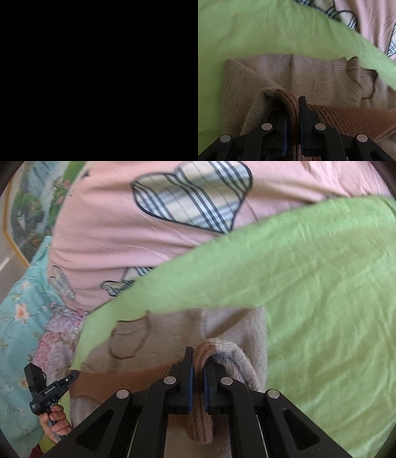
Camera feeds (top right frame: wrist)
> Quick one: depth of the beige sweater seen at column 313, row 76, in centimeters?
Maybe 19 centimeters.
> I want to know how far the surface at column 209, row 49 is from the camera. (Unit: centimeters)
The surface at column 209, row 49 sits about 13 centimeters away.
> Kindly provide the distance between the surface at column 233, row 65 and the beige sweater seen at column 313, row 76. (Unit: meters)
Around 0.11 meters.
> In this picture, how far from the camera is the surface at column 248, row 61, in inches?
About 6 inches from the camera.
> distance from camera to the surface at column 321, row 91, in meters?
That's 0.19 meters.
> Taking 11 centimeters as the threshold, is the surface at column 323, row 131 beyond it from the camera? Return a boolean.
false
